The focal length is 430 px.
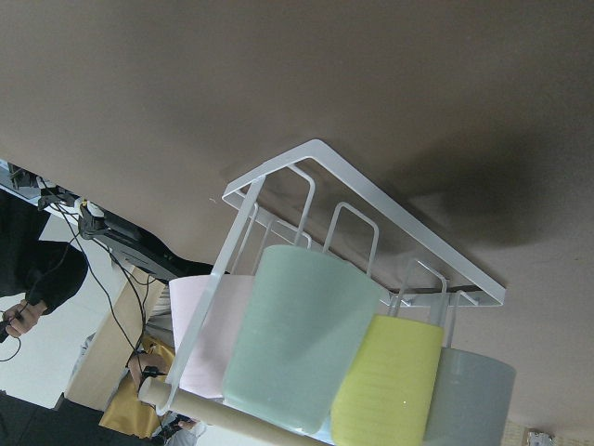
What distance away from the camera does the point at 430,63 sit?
196 millimetres

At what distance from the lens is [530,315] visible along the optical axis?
0.403 metres

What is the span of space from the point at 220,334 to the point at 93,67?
7.99 inches

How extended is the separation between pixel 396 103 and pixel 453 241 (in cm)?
14.6

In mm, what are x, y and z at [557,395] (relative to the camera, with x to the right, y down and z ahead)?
(373, 244, 617)

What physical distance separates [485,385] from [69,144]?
1.371ft

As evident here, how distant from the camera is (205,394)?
0.993 feet

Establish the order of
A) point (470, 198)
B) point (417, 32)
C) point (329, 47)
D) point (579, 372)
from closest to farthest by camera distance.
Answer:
1. point (417, 32)
2. point (329, 47)
3. point (470, 198)
4. point (579, 372)

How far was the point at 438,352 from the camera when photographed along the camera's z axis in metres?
0.279

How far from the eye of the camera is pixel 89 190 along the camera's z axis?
52.9cm

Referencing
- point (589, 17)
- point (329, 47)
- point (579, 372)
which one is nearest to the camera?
point (589, 17)

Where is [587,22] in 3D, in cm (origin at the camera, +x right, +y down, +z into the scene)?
(10.6, -7.4, 15.6)

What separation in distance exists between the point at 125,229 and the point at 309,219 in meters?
0.325

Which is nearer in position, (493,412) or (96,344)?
(493,412)

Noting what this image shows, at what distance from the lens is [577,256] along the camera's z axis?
29.1cm

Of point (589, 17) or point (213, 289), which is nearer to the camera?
point (589, 17)

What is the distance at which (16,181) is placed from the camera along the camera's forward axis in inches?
29.75

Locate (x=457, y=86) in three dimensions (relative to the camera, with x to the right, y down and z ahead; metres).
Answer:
(0.075, -0.065, 0.202)

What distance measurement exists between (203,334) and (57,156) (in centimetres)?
29.5

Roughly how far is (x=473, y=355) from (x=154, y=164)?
30.8cm

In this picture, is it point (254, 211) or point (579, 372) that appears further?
point (579, 372)

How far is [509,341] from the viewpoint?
48.5cm

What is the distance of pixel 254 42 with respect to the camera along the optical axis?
22.1cm
